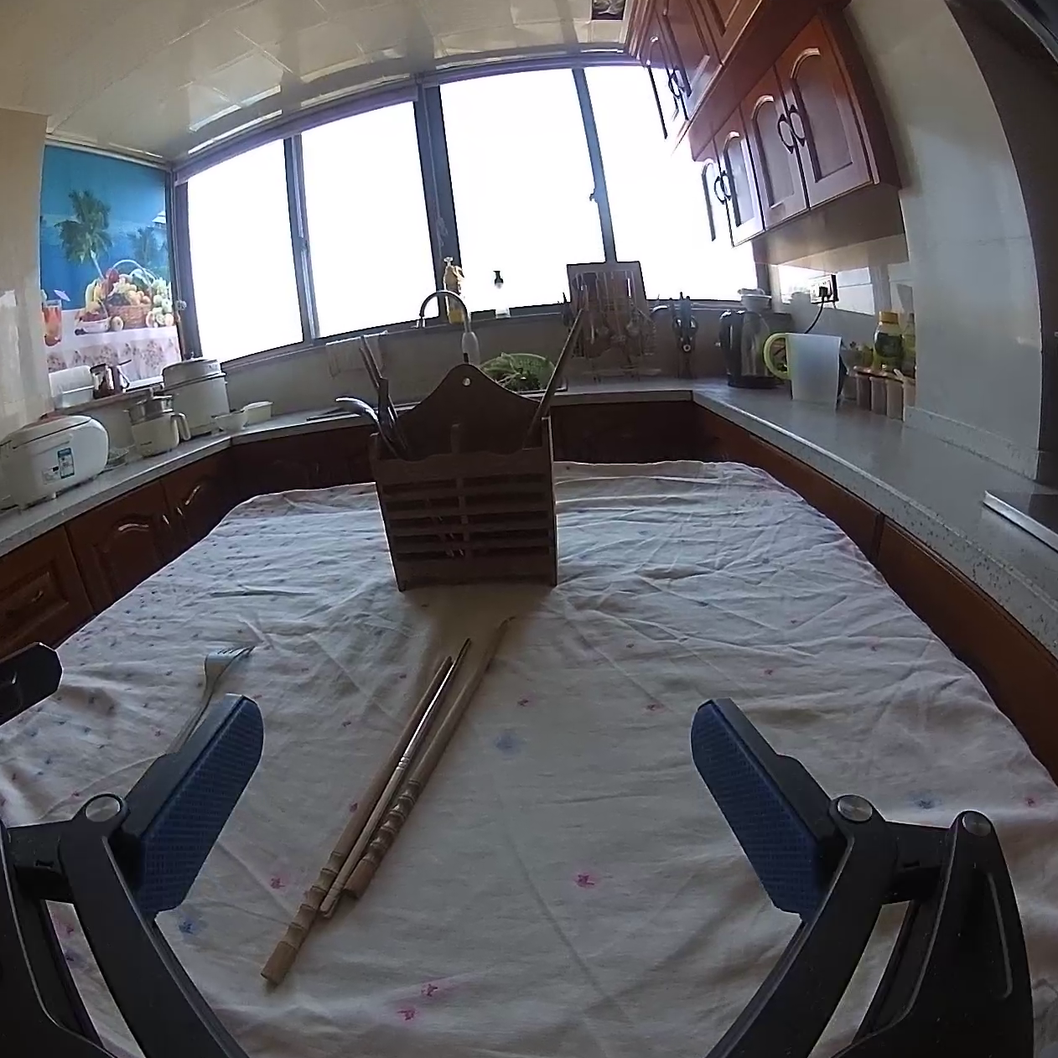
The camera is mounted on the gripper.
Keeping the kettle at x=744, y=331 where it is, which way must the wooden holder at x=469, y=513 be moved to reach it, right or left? Right.
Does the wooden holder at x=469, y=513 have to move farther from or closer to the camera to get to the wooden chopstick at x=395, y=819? Closer.
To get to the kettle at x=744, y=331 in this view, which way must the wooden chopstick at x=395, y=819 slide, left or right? Right.
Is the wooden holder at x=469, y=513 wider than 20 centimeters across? No.
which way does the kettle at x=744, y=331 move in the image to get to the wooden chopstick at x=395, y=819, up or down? Down.
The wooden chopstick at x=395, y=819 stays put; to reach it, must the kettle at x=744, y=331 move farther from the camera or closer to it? Closer.
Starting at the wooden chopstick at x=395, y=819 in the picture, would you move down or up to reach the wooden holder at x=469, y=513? Up.
